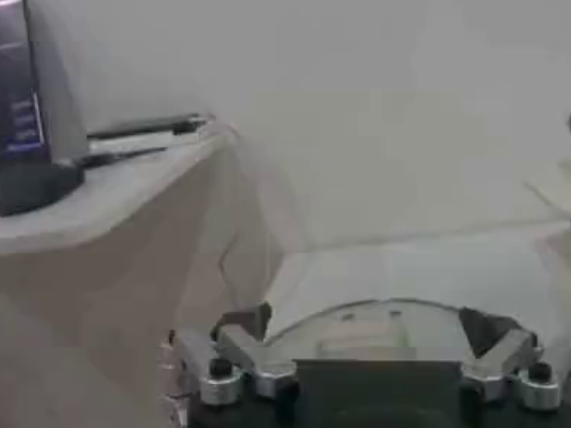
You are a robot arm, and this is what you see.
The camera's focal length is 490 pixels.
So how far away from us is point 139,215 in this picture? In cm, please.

It's 82.8cm away.

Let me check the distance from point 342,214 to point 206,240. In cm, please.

Best guess: 23.1cm.

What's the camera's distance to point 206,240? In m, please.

0.819m or so.

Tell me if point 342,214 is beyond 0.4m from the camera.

Yes

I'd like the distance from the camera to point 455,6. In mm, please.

Roughly 606mm from the viewpoint.

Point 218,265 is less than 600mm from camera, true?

No

